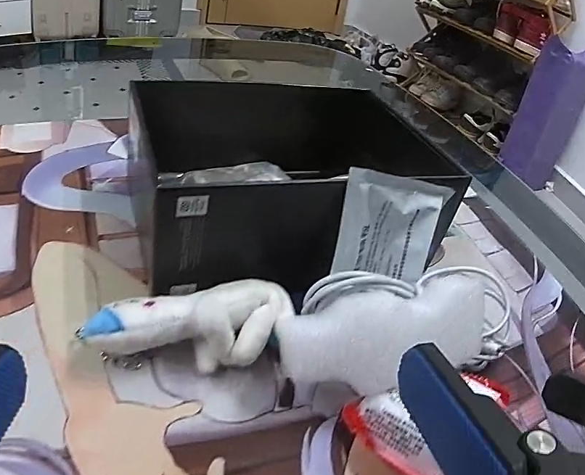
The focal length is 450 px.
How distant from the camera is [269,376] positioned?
202 mm

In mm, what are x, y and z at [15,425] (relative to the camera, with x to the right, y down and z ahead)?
(-109, 80, 145)

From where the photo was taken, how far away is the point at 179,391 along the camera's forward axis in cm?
18.3

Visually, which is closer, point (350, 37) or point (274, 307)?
point (274, 307)

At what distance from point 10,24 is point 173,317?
191.4 centimetres

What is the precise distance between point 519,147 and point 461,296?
1.470 meters

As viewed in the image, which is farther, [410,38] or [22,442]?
[410,38]

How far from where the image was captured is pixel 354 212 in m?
0.209

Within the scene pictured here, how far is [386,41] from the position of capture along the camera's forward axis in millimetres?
2351

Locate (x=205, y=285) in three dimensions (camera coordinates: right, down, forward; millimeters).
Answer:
(-42, 24, 214)

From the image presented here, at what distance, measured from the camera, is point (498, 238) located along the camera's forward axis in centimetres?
34.6

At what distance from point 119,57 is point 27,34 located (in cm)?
141.6

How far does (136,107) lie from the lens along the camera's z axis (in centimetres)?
22.1

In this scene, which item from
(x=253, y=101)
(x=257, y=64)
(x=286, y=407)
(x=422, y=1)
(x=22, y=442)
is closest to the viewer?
(x=22, y=442)

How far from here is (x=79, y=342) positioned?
18.6 cm

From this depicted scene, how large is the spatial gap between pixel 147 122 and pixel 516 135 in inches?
58.52

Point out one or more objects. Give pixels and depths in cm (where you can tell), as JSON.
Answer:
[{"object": "cable", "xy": [367, 282]}, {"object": "printed anime mat", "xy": [14, 315], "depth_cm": 18.5}, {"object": "white plush toy", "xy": [289, 327], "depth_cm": 18.1}, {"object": "black open box", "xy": [289, 170]}]

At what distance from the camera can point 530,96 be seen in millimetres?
1331
